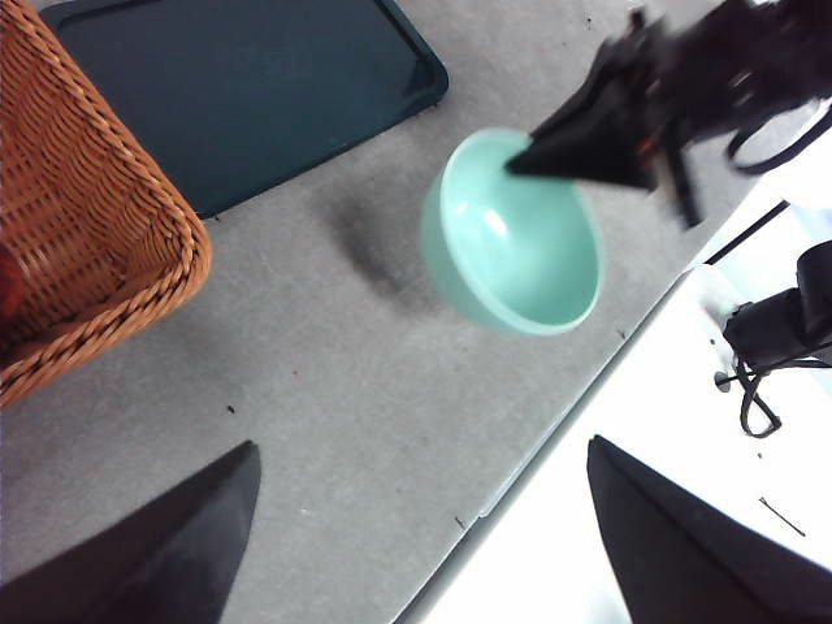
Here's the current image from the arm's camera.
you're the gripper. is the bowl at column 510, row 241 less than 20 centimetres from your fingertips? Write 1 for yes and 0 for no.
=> 0
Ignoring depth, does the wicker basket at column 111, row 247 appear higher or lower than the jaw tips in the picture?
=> higher
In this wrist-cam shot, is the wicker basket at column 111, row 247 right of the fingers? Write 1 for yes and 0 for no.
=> 0
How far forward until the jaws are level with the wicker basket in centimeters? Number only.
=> 21.5
